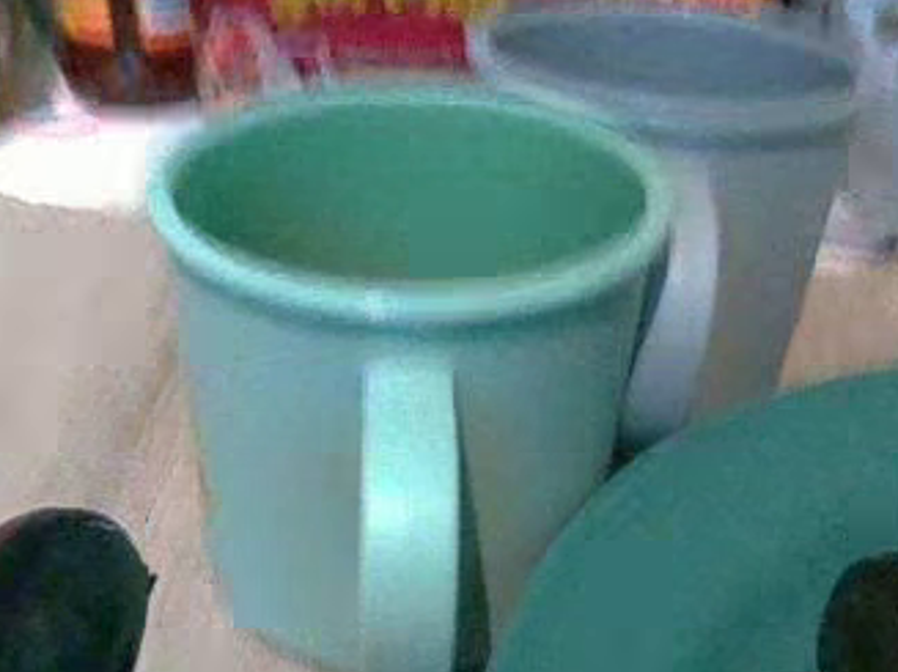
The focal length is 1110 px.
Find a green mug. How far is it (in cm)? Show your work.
Location: (418, 264)
Edge pixels: (294, 650), (443, 86)
Apparent size = sqrt((443 - 294)^2 + (650 - 86)^2) = 583 px
Actual size: about 10.4 cm
Distance = focal length * actual size / apparent size = 1110 * 10.4 / 583 = 19.8 cm
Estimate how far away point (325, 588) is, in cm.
18.0
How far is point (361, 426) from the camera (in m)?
0.15
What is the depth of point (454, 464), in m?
0.15
